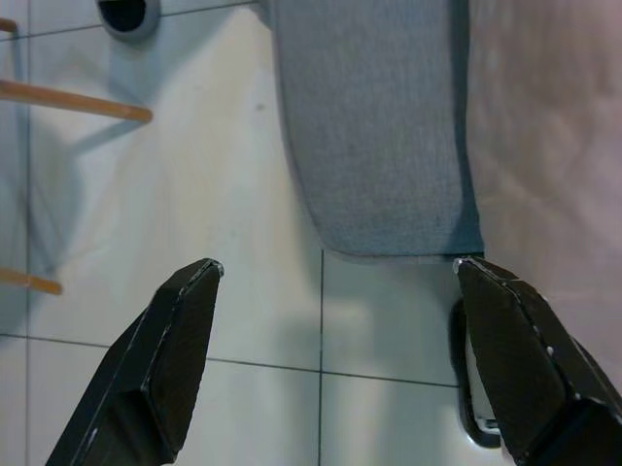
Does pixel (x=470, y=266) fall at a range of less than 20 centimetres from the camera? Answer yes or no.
yes
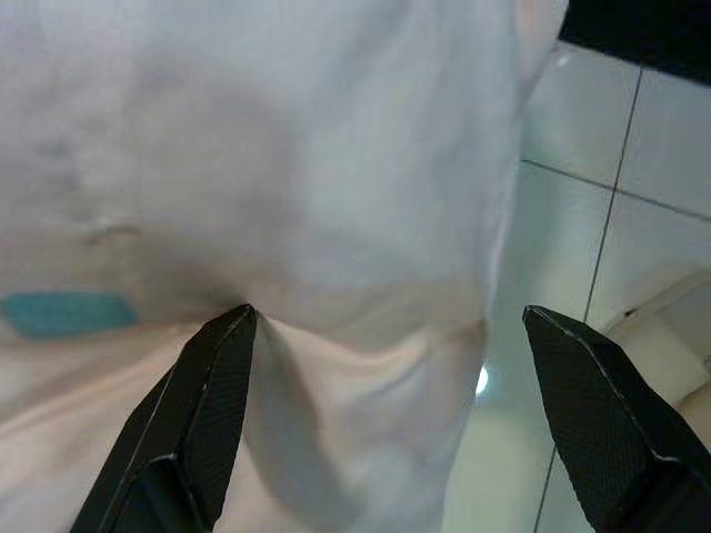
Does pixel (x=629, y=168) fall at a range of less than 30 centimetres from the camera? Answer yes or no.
no
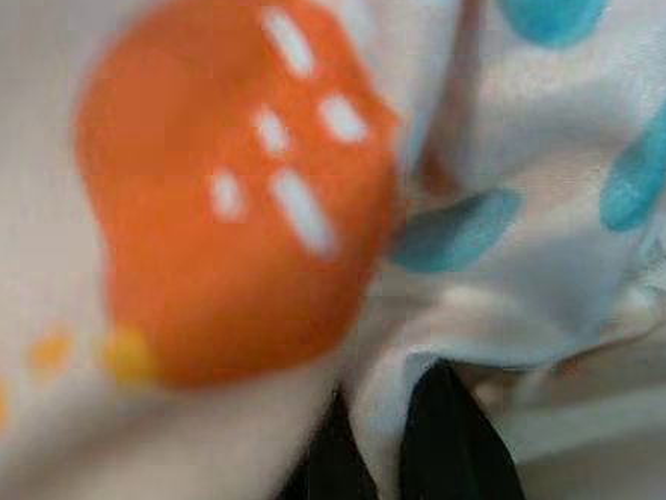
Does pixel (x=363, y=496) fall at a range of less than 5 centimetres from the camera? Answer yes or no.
no
